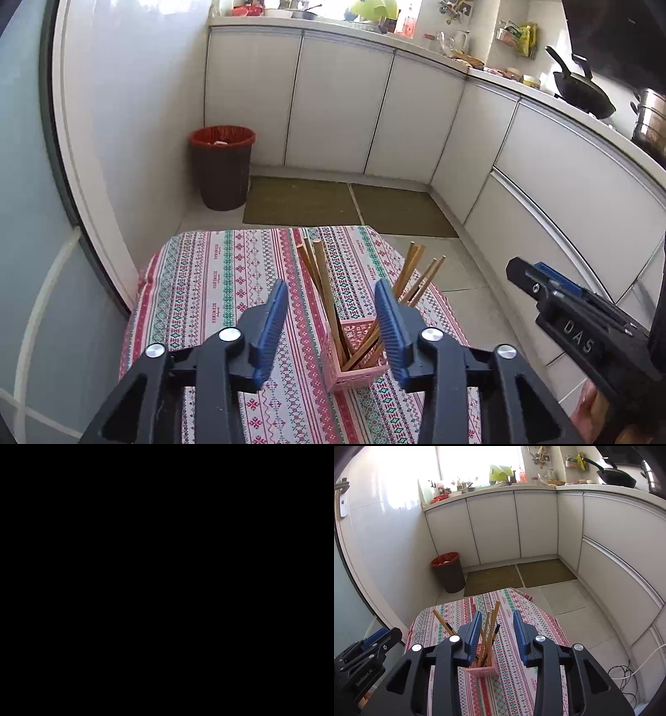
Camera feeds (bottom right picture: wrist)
In this image, the depth of the cluttered counter at (492, 488) is roughly 0.83 m.
Looking through the camera, point (564, 611) is about 0.74 m away.
The camera sees point (493, 554) at a depth of 1.20 m.
The camera sees point (503, 515) at a depth of 0.98 m.
Point (482, 509) lies at roughly 0.94 m from the camera.
The range from the camera to point (413, 510) is 0.71 m.
A straight line from the cluttered counter at (492, 488) to point (496, 585) would be 0.82 m long.
